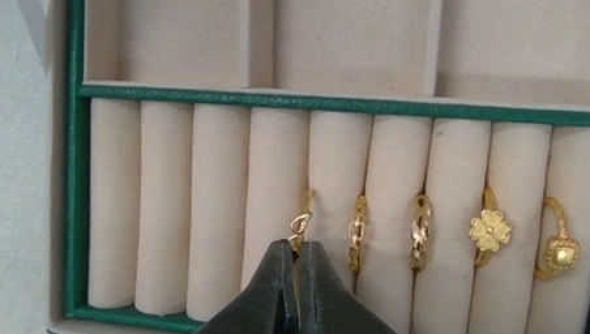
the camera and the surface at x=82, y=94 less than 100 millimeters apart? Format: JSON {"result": false}
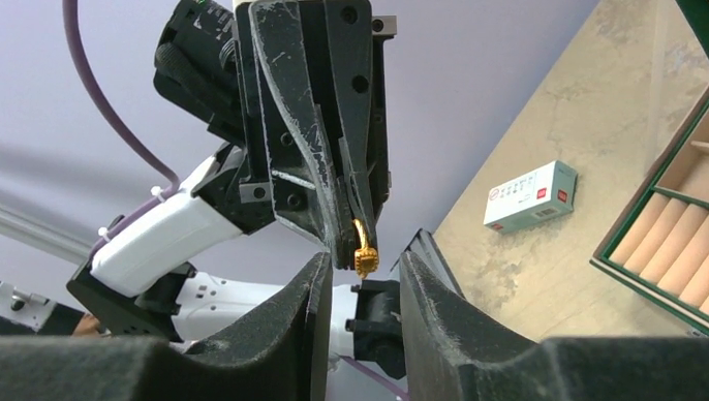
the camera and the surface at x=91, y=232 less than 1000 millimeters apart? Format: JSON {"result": true}
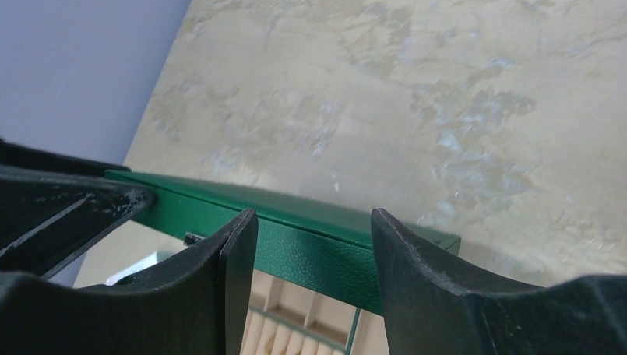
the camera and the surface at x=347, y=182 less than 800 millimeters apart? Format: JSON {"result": true}
